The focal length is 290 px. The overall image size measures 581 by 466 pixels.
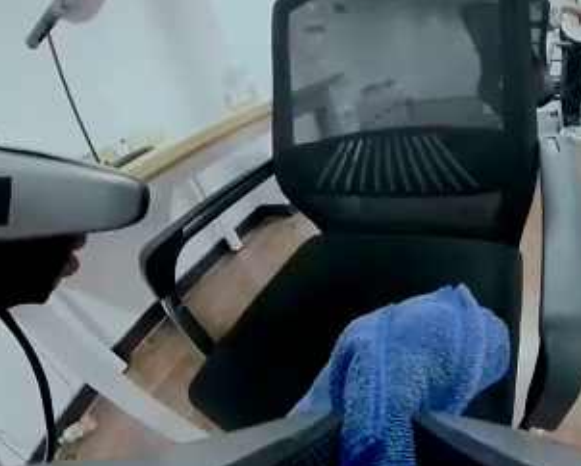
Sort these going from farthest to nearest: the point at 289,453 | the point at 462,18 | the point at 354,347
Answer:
the point at 462,18, the point at 354,347, the point at 289,453

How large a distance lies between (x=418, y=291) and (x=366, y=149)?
0.881ft

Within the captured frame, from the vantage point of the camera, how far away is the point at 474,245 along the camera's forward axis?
0.46m

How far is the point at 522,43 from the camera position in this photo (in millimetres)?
272

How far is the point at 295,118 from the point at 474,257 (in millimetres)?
431

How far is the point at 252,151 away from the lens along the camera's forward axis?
1.78m

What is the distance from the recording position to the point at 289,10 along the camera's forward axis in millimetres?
548

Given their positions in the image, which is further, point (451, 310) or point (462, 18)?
point (462, 18)

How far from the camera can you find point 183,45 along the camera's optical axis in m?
1.57

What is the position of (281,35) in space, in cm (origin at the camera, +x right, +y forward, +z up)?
(-3.9, 56.6, 40.4)

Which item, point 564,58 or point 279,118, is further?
point 564,58

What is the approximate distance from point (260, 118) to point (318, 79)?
22.9cm

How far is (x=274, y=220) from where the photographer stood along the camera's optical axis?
200.6 centimetres

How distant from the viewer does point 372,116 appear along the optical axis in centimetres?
47.8

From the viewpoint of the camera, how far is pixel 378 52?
44.0cm

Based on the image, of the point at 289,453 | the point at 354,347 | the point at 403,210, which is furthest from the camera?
the point at 403,210

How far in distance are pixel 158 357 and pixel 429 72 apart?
1.47m

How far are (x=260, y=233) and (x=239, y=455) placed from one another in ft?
6.12

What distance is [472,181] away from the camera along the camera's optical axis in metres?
0.38

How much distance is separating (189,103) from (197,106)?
49 mm

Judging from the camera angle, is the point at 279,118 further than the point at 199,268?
No

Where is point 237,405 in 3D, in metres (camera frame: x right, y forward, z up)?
(-0.094, 0.417, -0.258)

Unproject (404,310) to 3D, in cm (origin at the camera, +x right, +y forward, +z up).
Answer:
(4.9, 11.7, -3.4)
